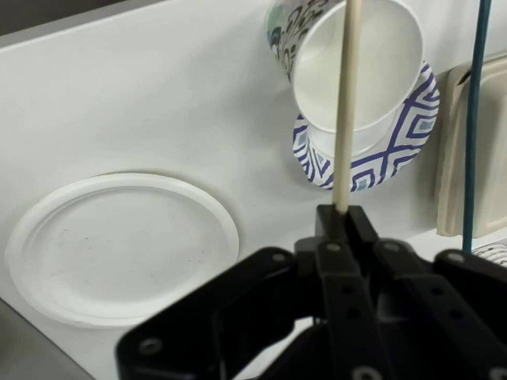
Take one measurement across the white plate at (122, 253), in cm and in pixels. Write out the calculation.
Real size ≈ 22.0 cm
Edges: (26, 301), (203, 190)
Apparent size = √((203 − 26)² + (301 − 190)²) = 209 px
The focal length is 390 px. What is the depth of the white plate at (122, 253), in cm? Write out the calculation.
Depth = focal length × real size / apparent size = 390 × 22.0 / 209 = 41.1 cm
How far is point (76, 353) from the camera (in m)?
0.49
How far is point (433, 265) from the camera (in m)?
0.12
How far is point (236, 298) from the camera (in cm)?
10.0
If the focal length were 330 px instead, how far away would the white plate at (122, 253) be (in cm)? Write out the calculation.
Depth = focal length × real size / apparent size = 330 × 22.0 / 209 = 34.7 cm
